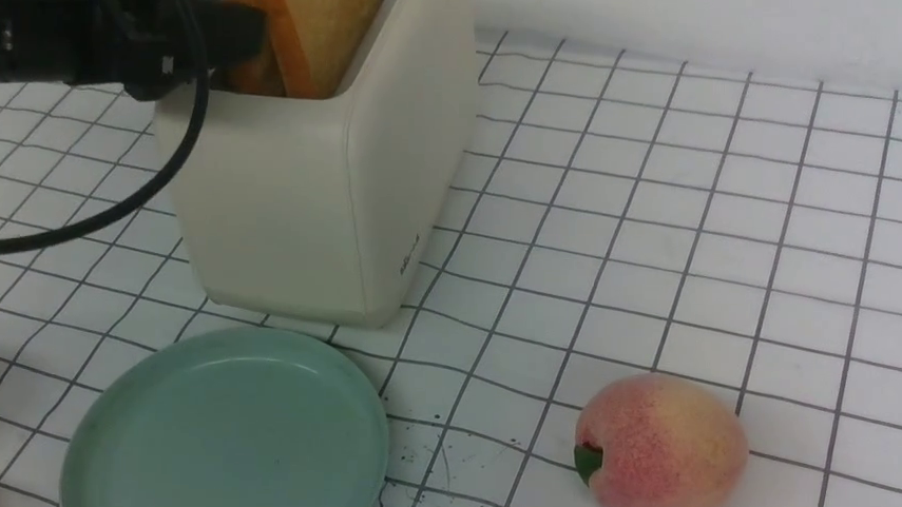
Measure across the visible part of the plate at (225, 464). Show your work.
True size ≈ 18.7 cm
Edges: (60, 503), (388, 430)
Size in pixels = √((388 − 60)² + (503 − 430)²) = 336 px
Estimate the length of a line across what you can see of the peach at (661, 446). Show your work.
True size ≈ 7.4 cm
Edges: (602, 506), (713, 395)
Size in pixels = √((713 − 602)² + (506 − 395)²) = 157 px
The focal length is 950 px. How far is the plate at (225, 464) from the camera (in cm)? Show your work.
Distance from the camera = focal length × true size / size in pixels = 950 × 18.7 / 336 = 52.9 cm
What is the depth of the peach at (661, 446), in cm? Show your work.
Distance from the camera = focal length × true size / size in pixels = 950 × 7.4 / 157 = 44.8 cm
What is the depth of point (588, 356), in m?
0.568
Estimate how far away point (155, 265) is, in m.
0.680
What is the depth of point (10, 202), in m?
0.755
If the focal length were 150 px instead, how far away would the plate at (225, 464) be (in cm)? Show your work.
Distance from the camera = focal length × true size / size in pixels = 150 × 18.7 / 336 = 8.3 cm
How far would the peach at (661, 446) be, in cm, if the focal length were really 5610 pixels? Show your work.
Distance from the camera = focal length × true size / size in pixels = 5610 × 7.4 / 157 = 264.4 cm
